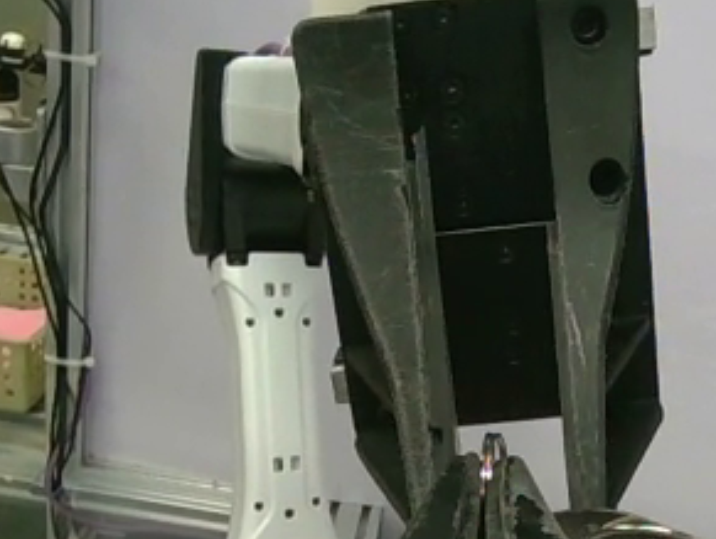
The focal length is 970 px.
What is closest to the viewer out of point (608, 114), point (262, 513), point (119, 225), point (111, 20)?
point (608, 114)

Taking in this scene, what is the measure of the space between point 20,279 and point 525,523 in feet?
3.76

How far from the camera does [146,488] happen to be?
908mm

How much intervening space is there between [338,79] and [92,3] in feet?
2.10

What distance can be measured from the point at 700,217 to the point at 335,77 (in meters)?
0.65

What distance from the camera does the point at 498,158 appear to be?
217 mm

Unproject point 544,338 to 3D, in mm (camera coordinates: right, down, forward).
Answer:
(45, 17, 229)

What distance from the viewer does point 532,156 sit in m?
0.21

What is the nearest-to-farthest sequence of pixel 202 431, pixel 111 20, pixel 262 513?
pixel 262 513
pixel 111 20
pixel 202 431

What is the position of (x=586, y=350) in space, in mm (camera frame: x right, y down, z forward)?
(43, 15, 179)

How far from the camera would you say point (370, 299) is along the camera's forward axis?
0.19m

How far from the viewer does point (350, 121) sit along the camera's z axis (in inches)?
8.13

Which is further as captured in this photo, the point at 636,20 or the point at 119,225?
the point at 119,225

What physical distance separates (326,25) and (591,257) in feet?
0.24

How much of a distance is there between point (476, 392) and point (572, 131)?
71 millimetres

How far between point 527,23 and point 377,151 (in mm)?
43

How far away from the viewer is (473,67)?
212 millimetres

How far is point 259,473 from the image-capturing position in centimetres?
56.8

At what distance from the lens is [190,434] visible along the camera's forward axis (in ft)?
3.00

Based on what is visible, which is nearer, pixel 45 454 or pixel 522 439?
pixel 522 439

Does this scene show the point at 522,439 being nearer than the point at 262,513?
No

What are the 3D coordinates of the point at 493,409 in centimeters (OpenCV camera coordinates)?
(3.4, 3.5, 23.7)

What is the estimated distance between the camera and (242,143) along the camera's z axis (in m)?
0.57
